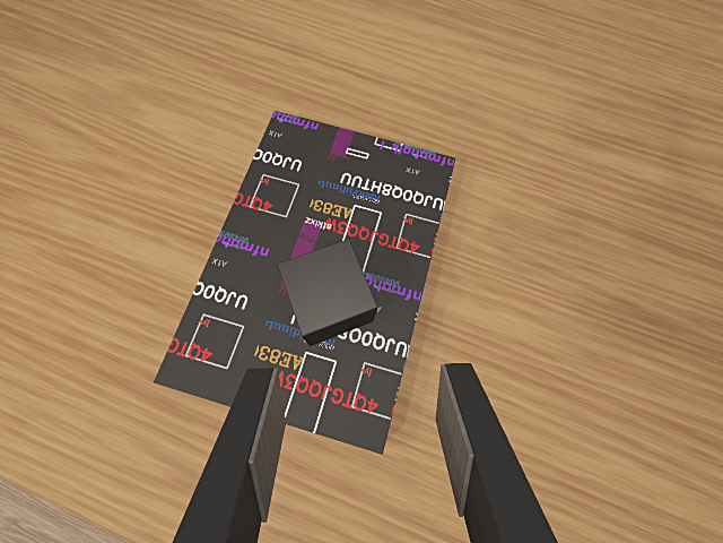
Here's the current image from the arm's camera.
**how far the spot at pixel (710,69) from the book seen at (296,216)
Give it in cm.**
43.9 cm

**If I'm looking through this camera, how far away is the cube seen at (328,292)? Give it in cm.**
22.0 cm

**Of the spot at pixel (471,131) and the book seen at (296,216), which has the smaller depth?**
The book seen at (296,216)

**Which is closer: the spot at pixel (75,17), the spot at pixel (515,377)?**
The spot at pixel (515,377)

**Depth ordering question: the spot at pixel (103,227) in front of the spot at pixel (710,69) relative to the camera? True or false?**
True

